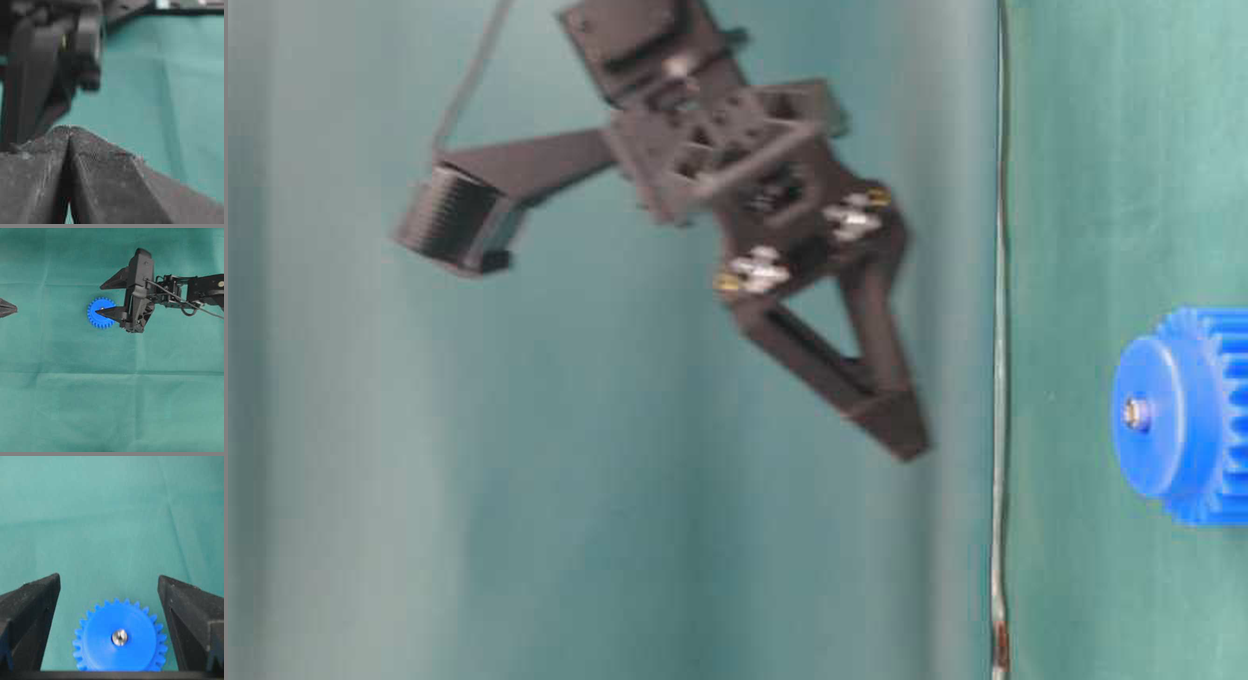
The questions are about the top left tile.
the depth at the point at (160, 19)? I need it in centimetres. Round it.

The point at (160, 19) appears at a camera distance of 68 cm.

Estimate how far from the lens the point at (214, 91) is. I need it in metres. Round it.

From the viewpoint of this photo, the point at (214, 91) is 0.59 m away.

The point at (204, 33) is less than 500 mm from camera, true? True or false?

false

